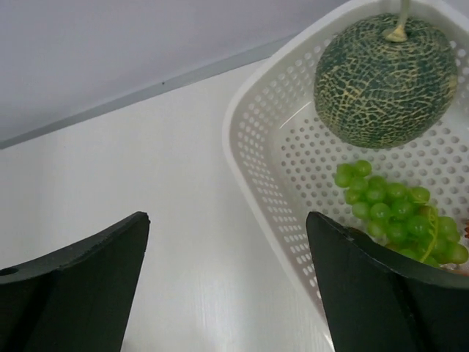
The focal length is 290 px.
(1) Check the distance from my fingertips to the grey-green melon at 385,81.
A. 10 cm
B. 6 cm
C. 29 cm
D. 17 cm
Solution: D. 17 cm
(2) Where does the white basket at 256,177 sit laterally compared with the fingertips?
A. 3 cm left
B. 3 cm right
Solution: B. 3 cm right
(3) Moving forward 20 cm along where it's aimed, does the hand stay short of the white basket at 256,177?
A. Yes
B. No
Solution: B. No
